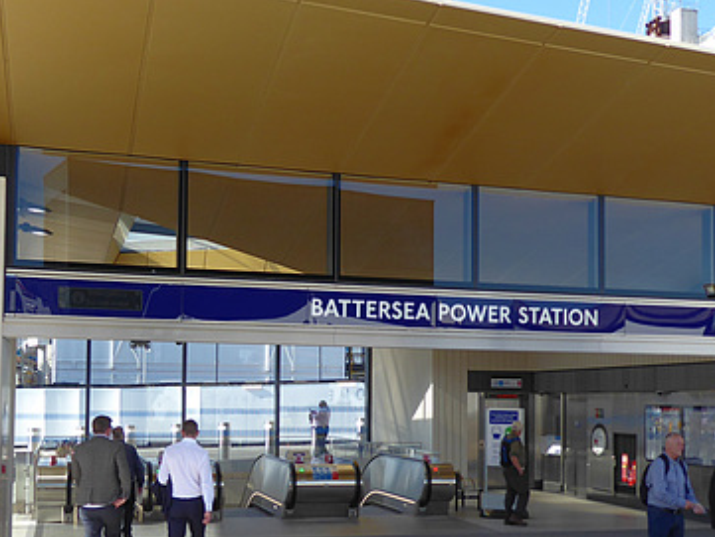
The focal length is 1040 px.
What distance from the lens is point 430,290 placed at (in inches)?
427

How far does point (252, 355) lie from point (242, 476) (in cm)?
378

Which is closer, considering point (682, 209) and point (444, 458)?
point (682, 209)

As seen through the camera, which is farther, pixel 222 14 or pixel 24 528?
pixel 24 528

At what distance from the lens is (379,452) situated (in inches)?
705

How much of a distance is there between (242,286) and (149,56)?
2.56m

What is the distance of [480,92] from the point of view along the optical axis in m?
9.51

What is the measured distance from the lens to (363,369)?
21026mm

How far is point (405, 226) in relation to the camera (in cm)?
1108

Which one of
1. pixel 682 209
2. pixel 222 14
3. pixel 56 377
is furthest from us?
pixel 56 377

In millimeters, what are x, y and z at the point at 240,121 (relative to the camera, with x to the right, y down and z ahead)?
(-1073, -1344, 9672)

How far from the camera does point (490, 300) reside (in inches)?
433

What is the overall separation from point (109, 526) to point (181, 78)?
385 centimetres

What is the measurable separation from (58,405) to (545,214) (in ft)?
45.5

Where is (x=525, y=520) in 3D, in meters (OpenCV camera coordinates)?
(2.36, 3.53, 14.52)

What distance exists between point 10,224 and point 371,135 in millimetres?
3458

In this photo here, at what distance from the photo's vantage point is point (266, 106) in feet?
31.0

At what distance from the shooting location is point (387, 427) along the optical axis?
66.3 ft

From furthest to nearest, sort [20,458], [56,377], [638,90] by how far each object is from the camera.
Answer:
[56,377] > [20,458] > [638,90]

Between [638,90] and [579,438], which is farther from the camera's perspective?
[579,438]

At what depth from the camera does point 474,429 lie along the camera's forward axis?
18.3m

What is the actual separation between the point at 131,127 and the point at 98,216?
94 cm

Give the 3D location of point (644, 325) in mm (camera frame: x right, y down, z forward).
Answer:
(3194, 640, 11585)
